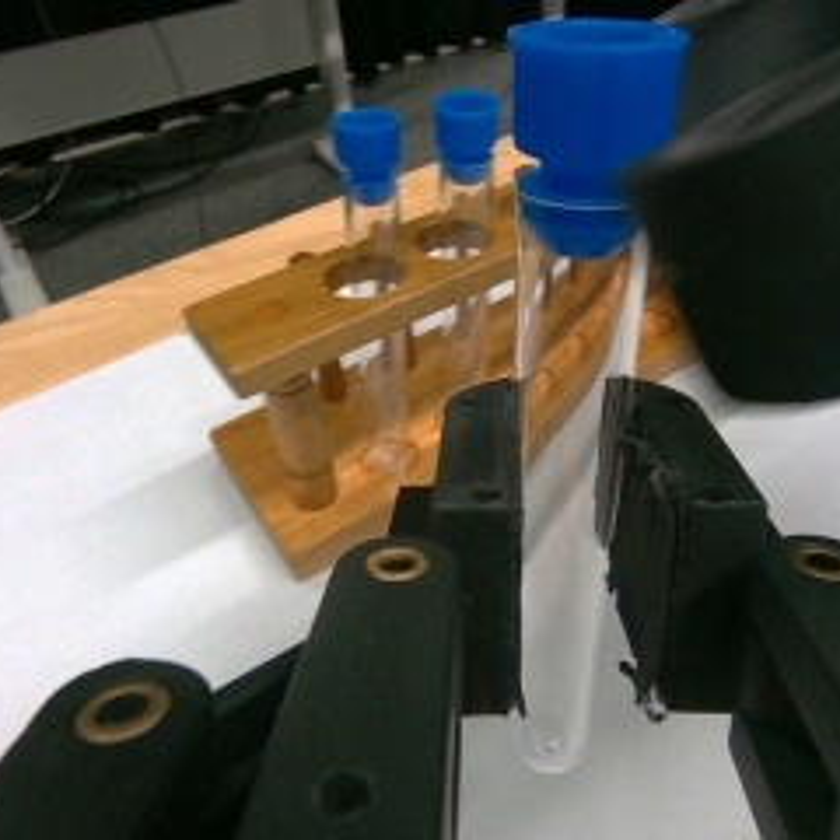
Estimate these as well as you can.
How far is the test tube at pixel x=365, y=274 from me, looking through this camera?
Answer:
Around 8 inches
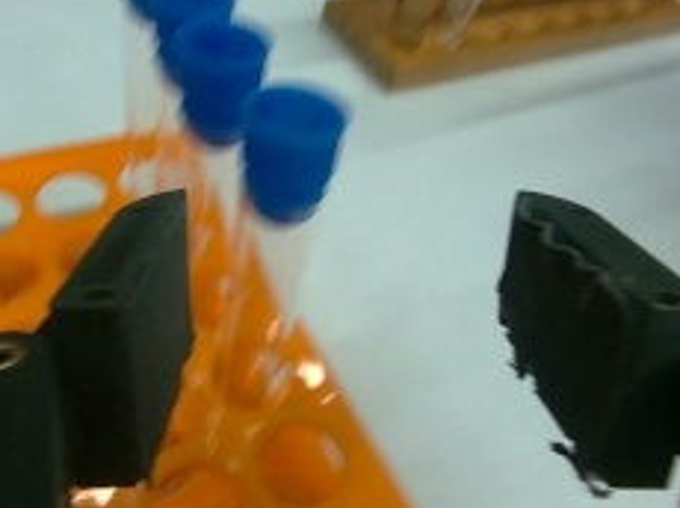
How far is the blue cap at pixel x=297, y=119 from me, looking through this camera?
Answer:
Around 4 inches
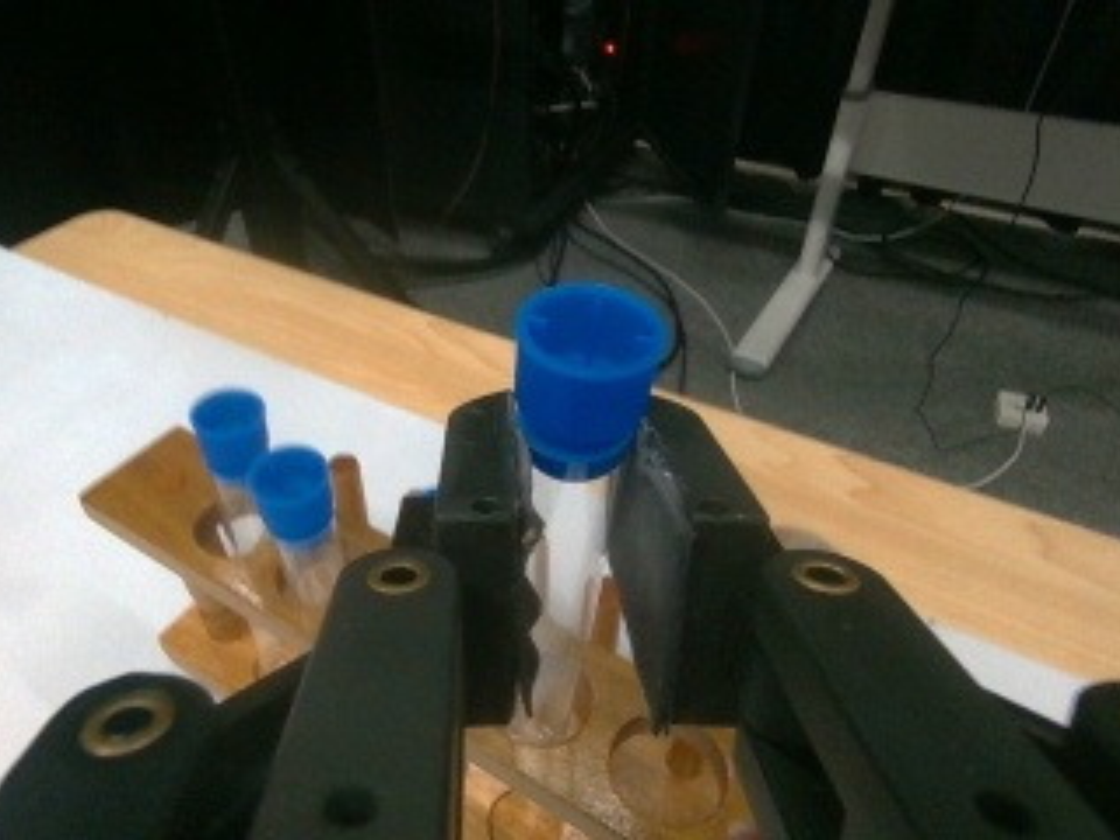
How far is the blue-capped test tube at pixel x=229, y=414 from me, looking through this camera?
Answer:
Around 7 inches
